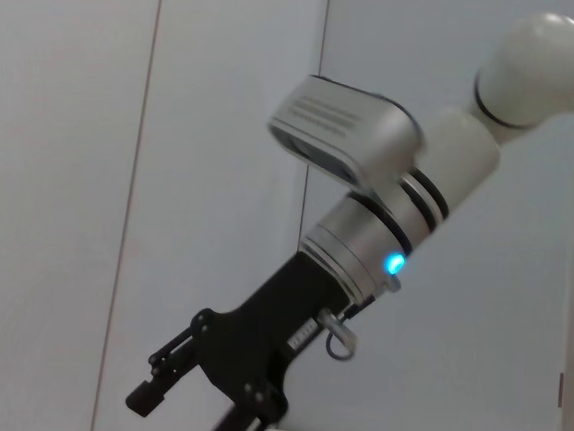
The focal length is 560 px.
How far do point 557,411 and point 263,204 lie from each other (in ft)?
1.424

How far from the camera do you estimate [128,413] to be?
55.3 cm

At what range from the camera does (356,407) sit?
770mm

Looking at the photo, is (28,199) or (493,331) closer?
(28,199)

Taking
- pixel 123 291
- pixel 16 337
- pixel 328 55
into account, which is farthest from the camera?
pixel 328 55

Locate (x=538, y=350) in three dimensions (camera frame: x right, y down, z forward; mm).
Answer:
(302, 163, 686)

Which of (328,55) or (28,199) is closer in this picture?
(28,199)

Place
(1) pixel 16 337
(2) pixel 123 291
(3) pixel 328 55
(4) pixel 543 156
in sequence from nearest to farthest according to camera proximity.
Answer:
(1) pixel 16 337 → (2) pixel 123 291 → (4) pixel 543 156 → (3) pixel 328 55

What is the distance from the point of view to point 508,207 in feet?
2.352

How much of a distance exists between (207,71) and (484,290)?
434 millimetres

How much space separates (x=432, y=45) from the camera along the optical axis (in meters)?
0.781

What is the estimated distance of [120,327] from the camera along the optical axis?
54.0 centimetres

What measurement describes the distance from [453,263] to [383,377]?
0.179m

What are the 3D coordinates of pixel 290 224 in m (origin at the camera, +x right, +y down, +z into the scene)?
(0.005, 0.013, 0.807)

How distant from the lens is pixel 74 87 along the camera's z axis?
1.600 ft

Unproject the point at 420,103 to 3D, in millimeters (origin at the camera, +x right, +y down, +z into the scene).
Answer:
(183, -154, 779)

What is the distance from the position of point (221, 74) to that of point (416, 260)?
35.1 centimetres

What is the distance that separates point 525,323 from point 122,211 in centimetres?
49.4

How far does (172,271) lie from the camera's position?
1.967 ft

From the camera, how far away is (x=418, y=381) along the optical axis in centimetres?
74.0

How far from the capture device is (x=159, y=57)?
1.880ft

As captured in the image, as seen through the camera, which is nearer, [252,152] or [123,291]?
[123,291]

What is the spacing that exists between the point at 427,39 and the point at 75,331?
590 millimetres
